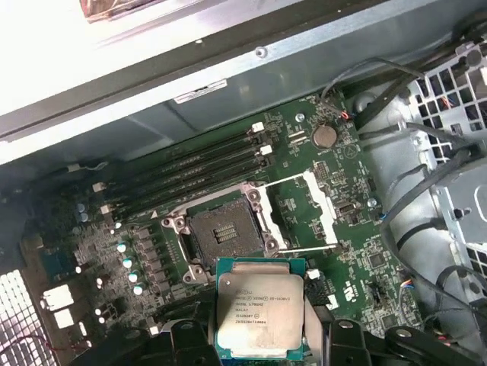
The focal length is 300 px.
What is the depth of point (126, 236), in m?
0.28
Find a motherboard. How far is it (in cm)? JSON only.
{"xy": [276, 183], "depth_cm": 27.6}
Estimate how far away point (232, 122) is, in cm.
27.4
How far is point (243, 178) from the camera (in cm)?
27.6
